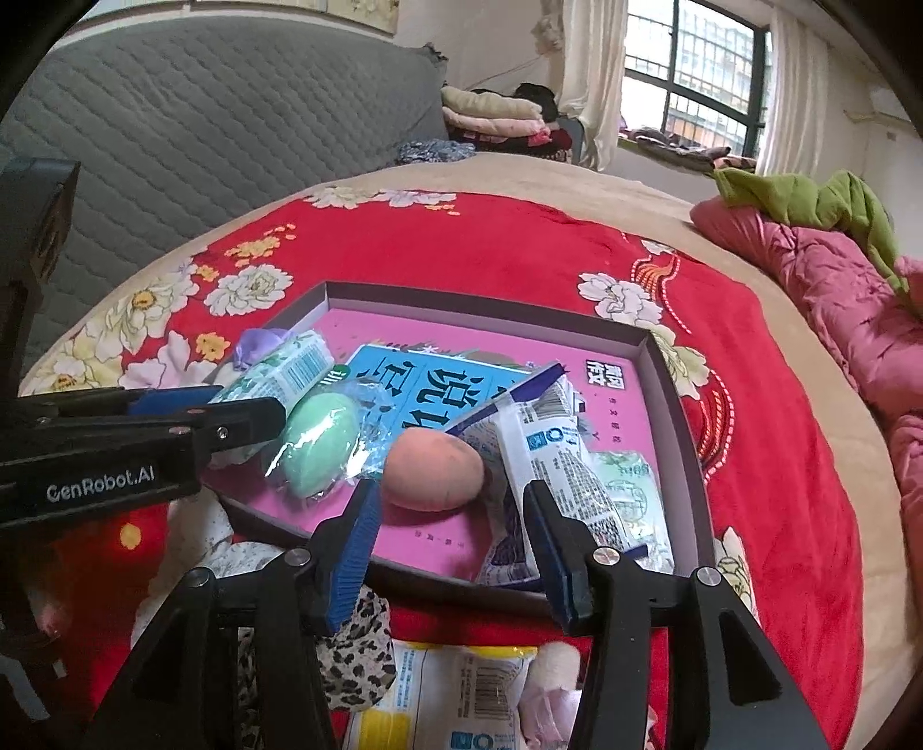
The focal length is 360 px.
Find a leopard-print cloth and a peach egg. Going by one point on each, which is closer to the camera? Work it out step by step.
Leopard-print cloth: at (358, 652), depth ≈ 10.6 cm
Peach egg: at (433, 471), depth ≈ 15.0 cm
Compare the depths: 10.6 < 15.0
Answer: leopard-print cloth
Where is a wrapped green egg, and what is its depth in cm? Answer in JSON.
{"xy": [321, 450], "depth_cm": 16.2}
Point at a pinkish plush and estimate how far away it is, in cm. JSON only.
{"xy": [548, 687], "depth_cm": 10.2}
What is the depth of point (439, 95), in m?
1.267
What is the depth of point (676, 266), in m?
0.445
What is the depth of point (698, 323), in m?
0.333
